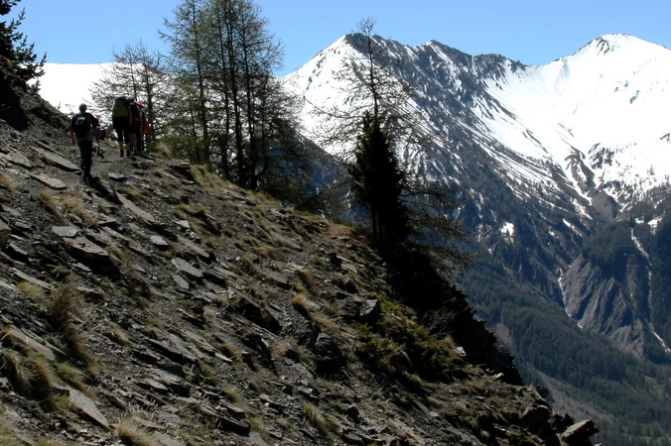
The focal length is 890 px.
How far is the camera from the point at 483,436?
1983 cm

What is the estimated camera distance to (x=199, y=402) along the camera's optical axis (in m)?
12.7

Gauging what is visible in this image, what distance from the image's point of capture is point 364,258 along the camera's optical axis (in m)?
28.6

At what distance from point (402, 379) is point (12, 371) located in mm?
11405

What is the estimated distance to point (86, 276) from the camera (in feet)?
51.0

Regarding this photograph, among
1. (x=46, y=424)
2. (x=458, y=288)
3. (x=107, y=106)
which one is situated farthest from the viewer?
(x=107, y=106)

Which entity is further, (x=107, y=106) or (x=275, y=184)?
(x=107, y=106)

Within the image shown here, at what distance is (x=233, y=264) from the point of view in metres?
21.4

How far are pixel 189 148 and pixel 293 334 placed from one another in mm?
20928

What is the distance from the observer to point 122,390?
11.9 m

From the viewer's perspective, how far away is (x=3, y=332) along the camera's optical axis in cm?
1112

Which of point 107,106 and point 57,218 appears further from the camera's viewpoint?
point 107,106

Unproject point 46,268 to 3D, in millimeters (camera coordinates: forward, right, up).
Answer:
(14892, -4837, -742)

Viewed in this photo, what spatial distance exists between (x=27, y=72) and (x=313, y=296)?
14.5m

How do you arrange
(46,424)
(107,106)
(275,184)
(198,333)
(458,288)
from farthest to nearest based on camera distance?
(107,106), (275,184), (458,288), (198,333), (46,424)

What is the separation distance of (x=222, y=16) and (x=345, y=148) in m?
10.4

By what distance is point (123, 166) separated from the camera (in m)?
26.0

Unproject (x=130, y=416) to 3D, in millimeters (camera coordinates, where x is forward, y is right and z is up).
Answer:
(10932, -2498, -2350)

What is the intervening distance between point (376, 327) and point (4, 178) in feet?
30.2

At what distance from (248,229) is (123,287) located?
9.15 m

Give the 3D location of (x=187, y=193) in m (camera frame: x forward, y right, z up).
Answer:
(25.56, -4.28, 0.86)

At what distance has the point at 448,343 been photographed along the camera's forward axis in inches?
946
